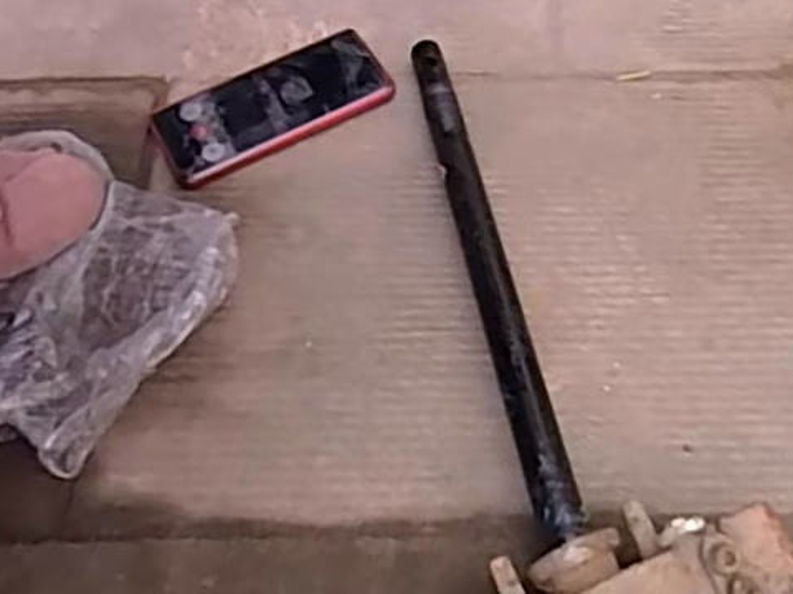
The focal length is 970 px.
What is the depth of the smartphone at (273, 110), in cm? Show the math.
Opposite edges: (164, 157), (378, 59)
Actual span parallel to the image plane ≈ 16.7 cm
Apparent span = √((378 - 164)² + (157 - 59)²) = 235 px
Distance from the camera = focal length × actual span / apparent span = 970 × 16.7 / 235 = 68.9 cm
